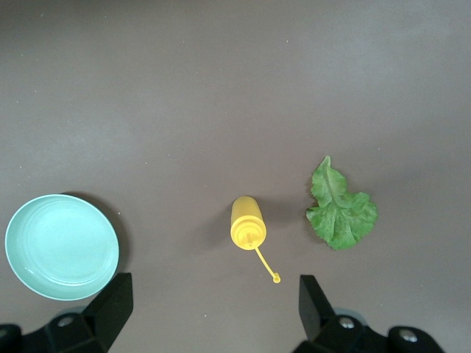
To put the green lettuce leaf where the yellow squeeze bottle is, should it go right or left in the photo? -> Left.
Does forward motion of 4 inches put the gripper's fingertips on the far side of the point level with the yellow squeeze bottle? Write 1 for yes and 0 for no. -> 0
